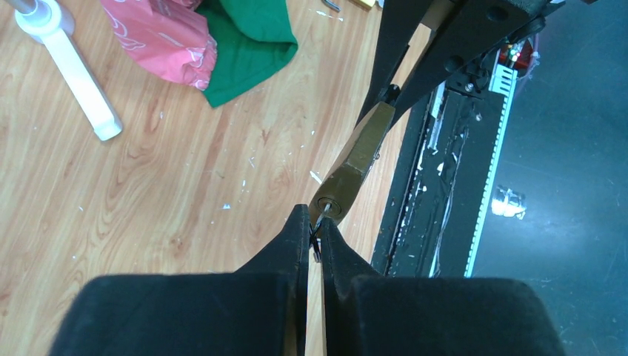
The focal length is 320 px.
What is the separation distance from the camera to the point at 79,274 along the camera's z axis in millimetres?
421

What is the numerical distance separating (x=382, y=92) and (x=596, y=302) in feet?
1.953

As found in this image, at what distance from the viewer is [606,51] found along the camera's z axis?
562 mm

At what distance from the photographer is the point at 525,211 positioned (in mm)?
513

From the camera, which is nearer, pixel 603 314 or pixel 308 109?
pixel 308 109

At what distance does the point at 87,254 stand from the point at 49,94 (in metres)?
0.225

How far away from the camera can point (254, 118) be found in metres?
0.470

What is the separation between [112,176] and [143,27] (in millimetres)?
223

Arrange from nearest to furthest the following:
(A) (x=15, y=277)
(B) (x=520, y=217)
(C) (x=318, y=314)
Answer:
(C) (x=318, y=314) → (A) (x=15, y=277) → (B) (x=520, y=217)

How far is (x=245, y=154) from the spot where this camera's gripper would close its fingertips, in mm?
337

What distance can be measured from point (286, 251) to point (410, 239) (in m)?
0.421

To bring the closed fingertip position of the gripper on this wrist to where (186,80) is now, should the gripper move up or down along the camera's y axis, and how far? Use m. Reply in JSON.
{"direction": "up", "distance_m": 0.150}

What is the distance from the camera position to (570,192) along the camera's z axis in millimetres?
528

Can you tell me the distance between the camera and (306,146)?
0.477m

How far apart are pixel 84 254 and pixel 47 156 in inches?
5.59

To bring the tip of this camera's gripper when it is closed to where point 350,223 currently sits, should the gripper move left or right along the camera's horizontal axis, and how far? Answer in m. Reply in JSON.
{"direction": "right", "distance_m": 0.047}

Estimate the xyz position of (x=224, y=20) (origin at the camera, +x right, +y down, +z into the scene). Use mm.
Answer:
(-140, -235, 465)

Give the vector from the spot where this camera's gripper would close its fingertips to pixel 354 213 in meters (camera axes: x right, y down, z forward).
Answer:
(0.052, 0.030, 0.329)

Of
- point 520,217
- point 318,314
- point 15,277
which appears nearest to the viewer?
point 318,314

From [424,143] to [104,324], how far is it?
1.684 ft

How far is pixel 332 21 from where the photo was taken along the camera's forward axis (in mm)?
499

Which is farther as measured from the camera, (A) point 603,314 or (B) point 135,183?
(A) point 603,314

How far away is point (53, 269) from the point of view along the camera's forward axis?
1.369ft

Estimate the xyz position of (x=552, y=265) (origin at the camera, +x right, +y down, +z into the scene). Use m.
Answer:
(0.376, 0.135, 0.511)

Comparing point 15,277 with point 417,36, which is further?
point 417,36

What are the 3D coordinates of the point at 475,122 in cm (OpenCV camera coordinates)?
(25.3, -9.6, 51.5)

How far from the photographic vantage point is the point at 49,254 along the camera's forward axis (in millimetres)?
418
